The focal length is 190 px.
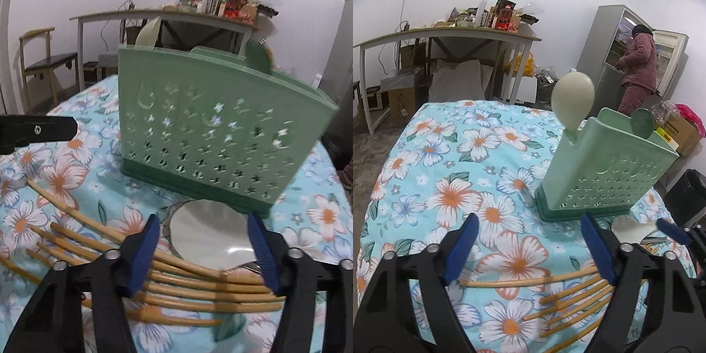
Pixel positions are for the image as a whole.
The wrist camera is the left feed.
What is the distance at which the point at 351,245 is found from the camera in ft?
0.503

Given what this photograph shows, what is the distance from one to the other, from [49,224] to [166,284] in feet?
0.415

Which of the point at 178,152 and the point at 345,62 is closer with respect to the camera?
the point at 178,152

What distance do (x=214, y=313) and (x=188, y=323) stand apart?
23 millimetres

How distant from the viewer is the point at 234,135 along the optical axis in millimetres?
148

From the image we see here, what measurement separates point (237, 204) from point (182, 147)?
0.279ft

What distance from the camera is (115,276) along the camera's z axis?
0.067 meters

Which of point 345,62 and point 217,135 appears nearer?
point 217,135

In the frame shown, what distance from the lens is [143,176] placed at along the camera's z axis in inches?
8.38

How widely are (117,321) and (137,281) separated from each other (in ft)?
0.088

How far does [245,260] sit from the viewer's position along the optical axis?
15.4 cm

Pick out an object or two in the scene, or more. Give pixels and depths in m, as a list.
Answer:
- green perforated utensil holder (214, 127): 0.148 m
- white spoon (208, 235): 0.170 m

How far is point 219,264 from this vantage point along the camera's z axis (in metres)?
0.153

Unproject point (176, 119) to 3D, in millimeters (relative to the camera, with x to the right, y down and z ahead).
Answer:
(-1, -47, 156)

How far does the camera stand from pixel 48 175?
18.2cm

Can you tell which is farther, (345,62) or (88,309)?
(345,62)

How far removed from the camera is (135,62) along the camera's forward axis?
130 mm

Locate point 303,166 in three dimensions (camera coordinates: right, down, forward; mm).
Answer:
(192, -15, 244)
